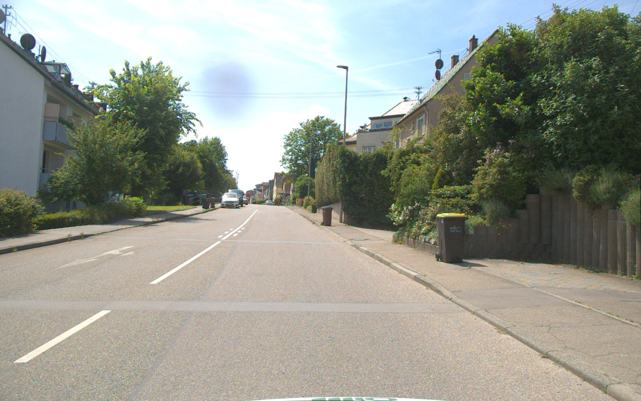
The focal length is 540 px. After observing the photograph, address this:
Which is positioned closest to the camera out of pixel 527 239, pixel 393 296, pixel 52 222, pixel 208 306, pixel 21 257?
pixel 208 306

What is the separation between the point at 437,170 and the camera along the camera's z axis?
17.3 metres

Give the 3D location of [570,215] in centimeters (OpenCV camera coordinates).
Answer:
(587, 42, 1291)

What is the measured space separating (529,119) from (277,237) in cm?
1010

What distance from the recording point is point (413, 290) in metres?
9.19

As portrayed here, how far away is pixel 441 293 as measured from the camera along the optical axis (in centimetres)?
878

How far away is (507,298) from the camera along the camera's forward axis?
26.3ft

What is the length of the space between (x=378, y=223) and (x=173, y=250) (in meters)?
16.4

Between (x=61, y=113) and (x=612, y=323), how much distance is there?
32631 mm

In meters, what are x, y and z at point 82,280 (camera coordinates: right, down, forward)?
(-4.39, 1.43, 9.73)

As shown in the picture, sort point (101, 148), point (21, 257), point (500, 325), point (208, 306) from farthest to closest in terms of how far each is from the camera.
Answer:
1. point (101, 148)
2. point (21, 257)
3. point (208, 306)
4. point (500, 325)

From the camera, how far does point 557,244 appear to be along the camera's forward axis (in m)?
13.5

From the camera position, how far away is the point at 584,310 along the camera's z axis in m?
7.11

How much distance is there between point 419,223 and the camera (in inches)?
625

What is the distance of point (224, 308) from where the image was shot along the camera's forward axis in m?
7.48

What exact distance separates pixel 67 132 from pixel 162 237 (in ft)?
51.2

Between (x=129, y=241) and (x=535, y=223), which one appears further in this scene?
(x=129, y=241)

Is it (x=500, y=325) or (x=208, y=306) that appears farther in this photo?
(x=208, y=306)

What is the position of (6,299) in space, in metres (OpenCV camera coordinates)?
(-4.71, 1.43, 7.95)

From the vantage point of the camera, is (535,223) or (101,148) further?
(101,148)

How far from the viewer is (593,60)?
11728 mm

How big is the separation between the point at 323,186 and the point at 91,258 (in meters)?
25.9

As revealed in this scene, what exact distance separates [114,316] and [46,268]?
200 inches
